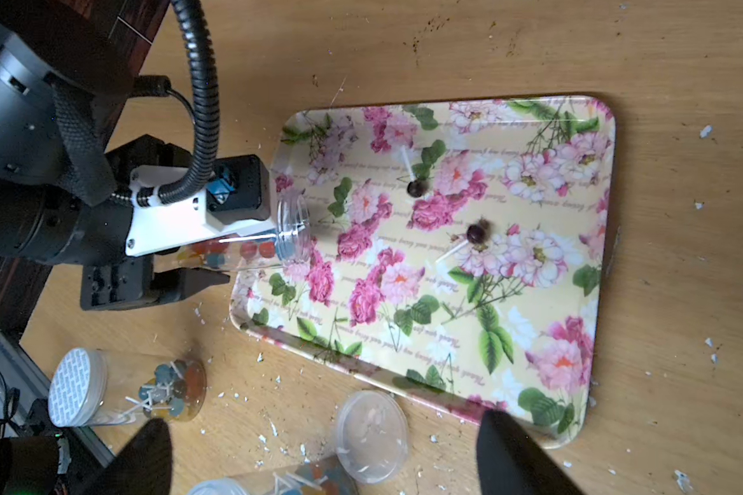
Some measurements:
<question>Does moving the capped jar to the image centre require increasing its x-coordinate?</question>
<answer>Yes.</answer>
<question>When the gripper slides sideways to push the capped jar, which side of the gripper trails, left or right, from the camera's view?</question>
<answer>Right.</answer>
